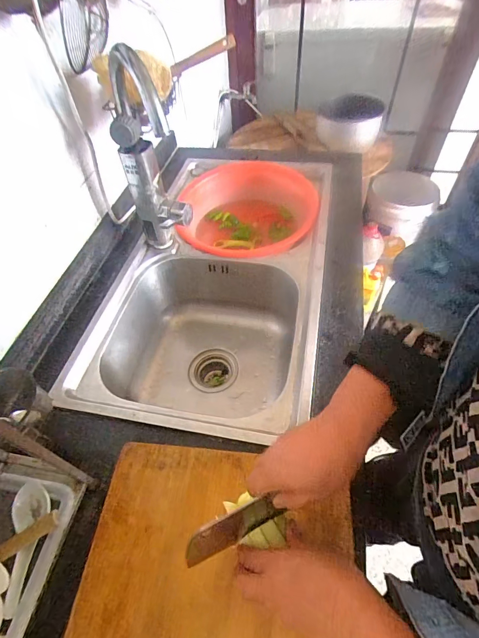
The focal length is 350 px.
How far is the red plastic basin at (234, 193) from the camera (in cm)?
86.9
